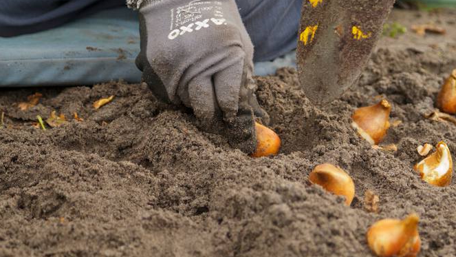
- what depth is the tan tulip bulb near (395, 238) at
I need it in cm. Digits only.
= 80.3
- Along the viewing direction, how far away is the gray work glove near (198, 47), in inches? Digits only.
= 36.1
